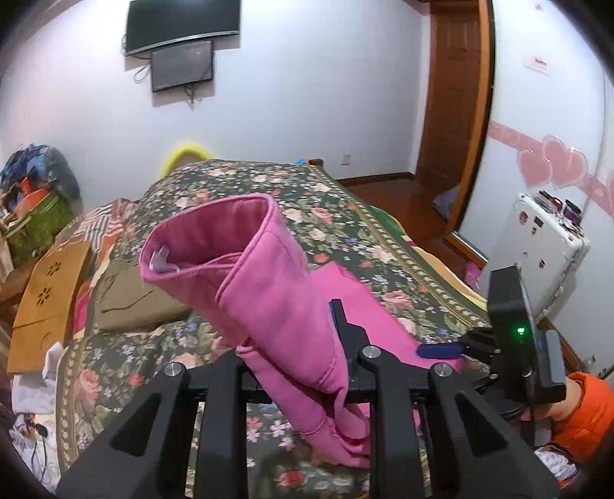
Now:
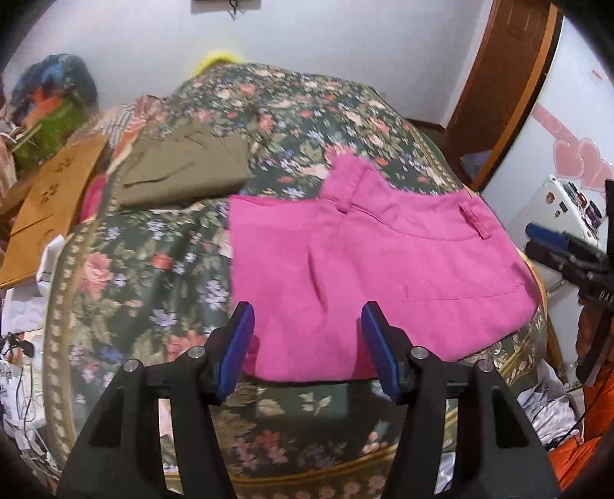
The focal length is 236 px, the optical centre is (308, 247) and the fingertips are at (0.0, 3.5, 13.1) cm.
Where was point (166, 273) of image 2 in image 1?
[139, 389]
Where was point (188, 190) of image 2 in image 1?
[151, 316]
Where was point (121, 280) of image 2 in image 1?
[108, 392]
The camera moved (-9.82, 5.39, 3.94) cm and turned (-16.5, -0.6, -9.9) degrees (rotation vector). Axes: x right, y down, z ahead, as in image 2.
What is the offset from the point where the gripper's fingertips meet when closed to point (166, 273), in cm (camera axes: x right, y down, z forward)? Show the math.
Same point in image 1: (139, 389)
Lens distortion: too large to triangulate
Depth by eye: about 21.5 cm
Right of the camera: about -14.9 cm
Down from the camera: about 2.7 cm
Offset = (right, down, depth) - fingertips = (-14.9, 2.7, 21.5) - (0.0, 3.5, 13.1) = (-14.9, -0.8, 8.4) cm
If I closed now, would that point be between the fingertips? no
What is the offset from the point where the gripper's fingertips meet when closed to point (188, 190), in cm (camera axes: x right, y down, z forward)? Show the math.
Same point in image 1: (151, 316)
Lens distortion: too large to triangulate
Depth by eye: about 28.0 cm
Right of the camera: about -16.0 cm
Down from the camera: about -7.6 cm
Offset = (right, down, depth) - fingertips = (-16.0, -7.6, 28.0) - (0.0, 3.5, 13.1) = (-16.0, -11.1, 14.9) cm
If I closed now, would that point be between the fingertips? no
